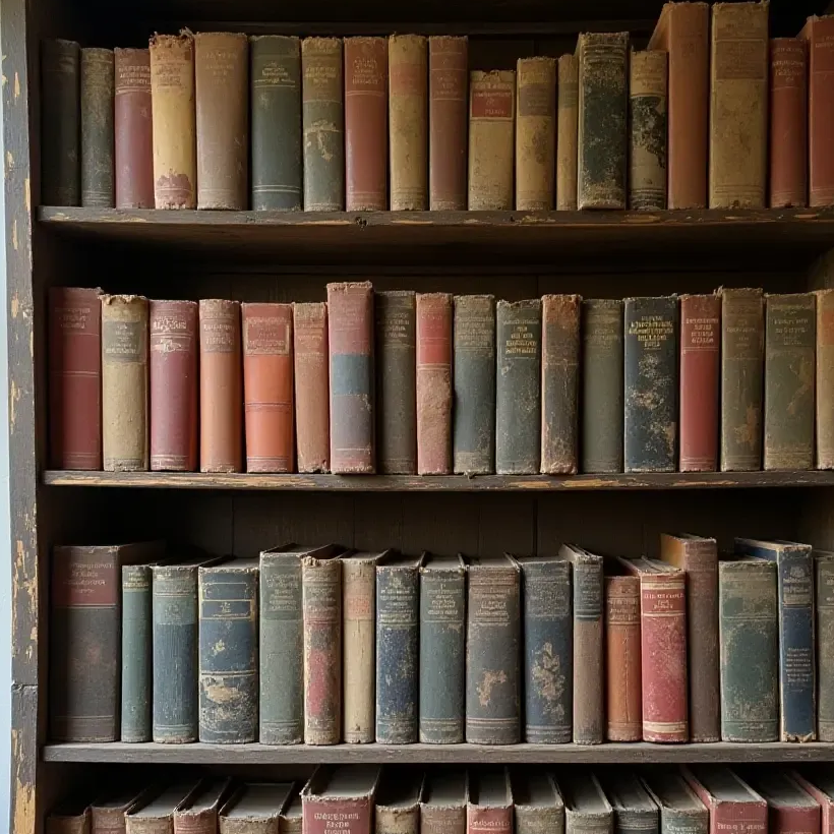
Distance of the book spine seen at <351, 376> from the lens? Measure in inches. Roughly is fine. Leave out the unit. 53
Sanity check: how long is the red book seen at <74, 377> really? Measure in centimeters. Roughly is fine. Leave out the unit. 20
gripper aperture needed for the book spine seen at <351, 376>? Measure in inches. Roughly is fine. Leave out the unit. 2
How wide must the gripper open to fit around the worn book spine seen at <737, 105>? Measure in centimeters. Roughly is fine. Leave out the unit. 6
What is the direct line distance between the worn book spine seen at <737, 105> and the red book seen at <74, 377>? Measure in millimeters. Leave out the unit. 786
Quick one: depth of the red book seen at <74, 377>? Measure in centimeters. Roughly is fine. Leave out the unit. 137
